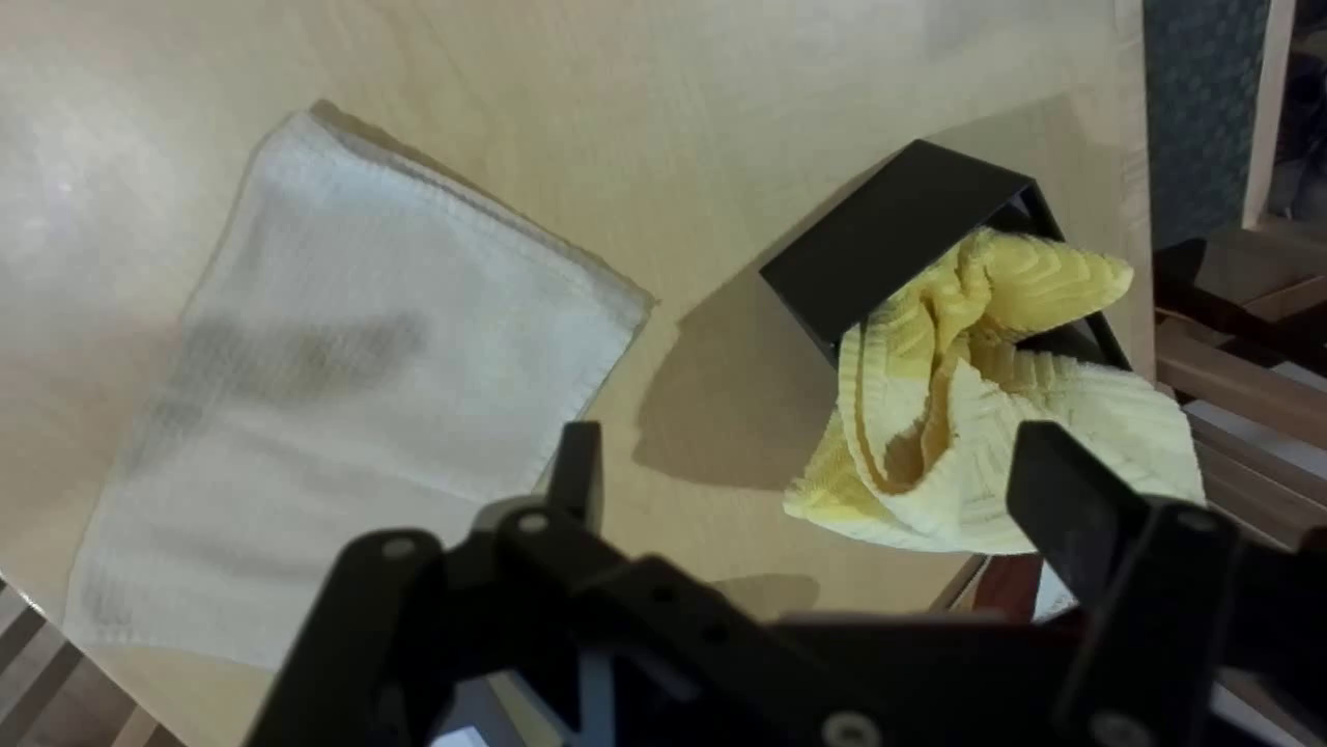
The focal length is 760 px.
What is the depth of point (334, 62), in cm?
36.9
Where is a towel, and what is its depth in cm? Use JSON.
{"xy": [343, 406], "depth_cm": 44.2}
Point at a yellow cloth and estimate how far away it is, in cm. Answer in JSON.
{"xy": [994, 447], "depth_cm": 36.5}
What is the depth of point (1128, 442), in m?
0.39
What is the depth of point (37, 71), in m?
0.35
